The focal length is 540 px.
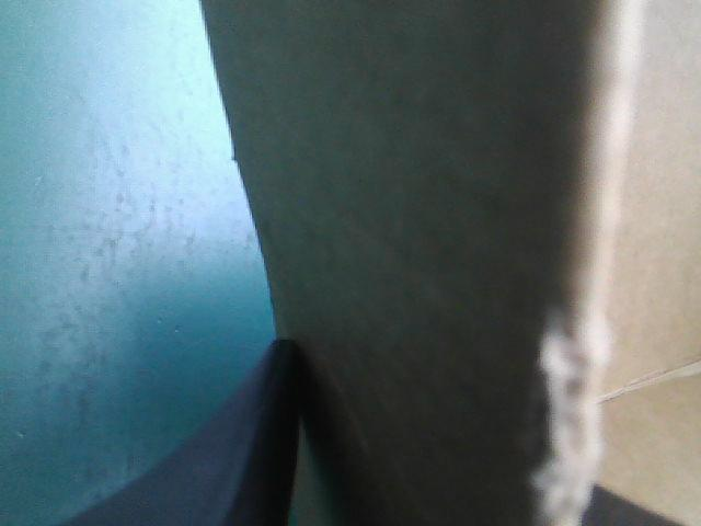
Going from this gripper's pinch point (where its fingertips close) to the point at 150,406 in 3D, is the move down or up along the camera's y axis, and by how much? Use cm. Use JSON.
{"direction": "down", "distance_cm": 5.4}

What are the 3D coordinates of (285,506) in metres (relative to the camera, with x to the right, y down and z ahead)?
(-0.010, 0.047, 0.094)

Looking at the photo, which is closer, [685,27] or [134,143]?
[685,27]

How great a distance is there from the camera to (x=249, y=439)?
0.078 meters

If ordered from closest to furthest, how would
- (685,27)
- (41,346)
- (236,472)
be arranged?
(236,472)
(685,27)
(41,346)

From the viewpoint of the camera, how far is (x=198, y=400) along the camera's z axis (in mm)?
285

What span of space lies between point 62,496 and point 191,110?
0.211 metres

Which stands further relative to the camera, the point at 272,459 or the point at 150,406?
the point at 150,406

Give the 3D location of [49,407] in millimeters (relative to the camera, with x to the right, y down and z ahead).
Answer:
(-139, 80, 257)

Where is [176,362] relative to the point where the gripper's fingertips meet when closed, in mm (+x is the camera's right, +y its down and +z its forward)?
(-90, 35, 165)

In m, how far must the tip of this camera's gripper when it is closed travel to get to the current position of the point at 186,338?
0.192

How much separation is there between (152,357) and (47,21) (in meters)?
0.193

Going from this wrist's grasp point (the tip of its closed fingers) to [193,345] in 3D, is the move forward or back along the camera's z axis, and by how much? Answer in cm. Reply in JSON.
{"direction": "forward", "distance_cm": 17.0}

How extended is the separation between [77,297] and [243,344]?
8.8 cm

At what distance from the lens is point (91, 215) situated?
0.286 m

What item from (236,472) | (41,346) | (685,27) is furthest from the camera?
(41,346)

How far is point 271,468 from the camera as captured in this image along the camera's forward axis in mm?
79

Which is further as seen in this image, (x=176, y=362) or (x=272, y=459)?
(x=176, y=362)

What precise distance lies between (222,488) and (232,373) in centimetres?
23.8

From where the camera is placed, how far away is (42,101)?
0.948 feet

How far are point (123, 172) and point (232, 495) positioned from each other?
10.47 inches

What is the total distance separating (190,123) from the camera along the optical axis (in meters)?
0.320

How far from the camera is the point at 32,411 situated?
0.254m

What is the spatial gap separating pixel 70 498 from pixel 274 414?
0.222m

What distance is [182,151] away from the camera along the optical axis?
314mm

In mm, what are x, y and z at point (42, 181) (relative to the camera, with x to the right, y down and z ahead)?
(-155, -28, 280)

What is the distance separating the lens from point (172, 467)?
71mm
